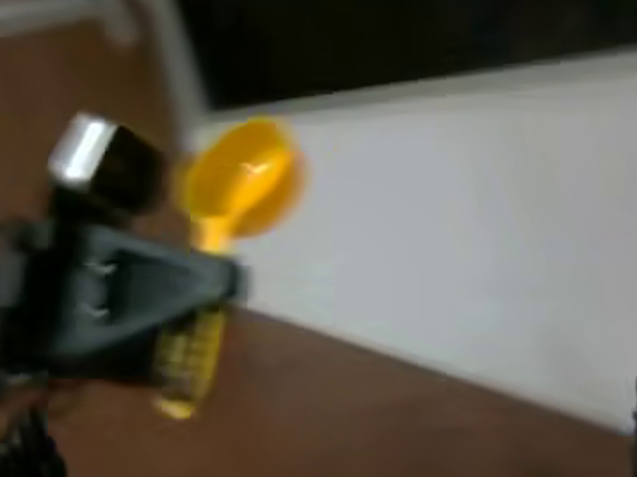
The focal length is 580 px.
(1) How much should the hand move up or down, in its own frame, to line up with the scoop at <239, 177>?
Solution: down 2.4 cm
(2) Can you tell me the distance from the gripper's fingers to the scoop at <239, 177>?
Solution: 22.4 cm
